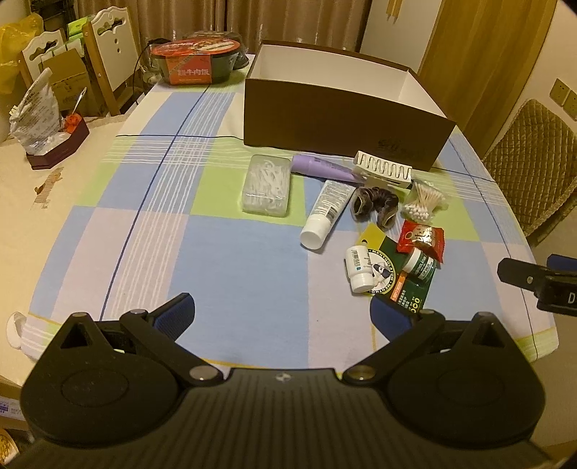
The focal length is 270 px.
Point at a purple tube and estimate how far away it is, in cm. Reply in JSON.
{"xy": [318, 167], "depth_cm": 37.1}
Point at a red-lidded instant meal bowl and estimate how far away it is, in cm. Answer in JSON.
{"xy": [196, 66], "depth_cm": 48.2}
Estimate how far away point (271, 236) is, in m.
0.317
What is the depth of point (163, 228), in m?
0.305
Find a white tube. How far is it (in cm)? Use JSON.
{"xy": [326, 212], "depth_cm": 31.4}
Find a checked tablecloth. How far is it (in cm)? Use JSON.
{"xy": [224, 260], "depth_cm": 29.1}
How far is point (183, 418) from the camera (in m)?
0.043
